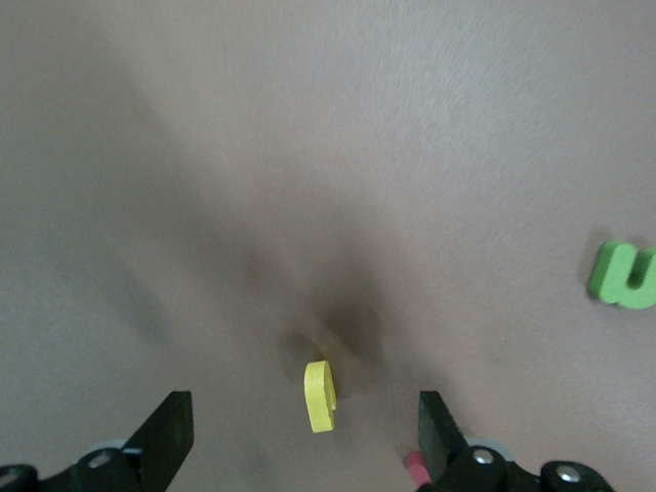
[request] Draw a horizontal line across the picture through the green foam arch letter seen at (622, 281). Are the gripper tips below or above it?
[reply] The gripper tips appear below the green foam arch letter seen at (622, 281) in the picture.
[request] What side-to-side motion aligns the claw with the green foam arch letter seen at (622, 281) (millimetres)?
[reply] Should be 121 millimetres right.
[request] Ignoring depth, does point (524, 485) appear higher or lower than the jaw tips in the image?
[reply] Point (524, 485) is lower in the image.
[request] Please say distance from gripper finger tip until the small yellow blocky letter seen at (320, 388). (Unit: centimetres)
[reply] Approximately 1.9 centimetres.
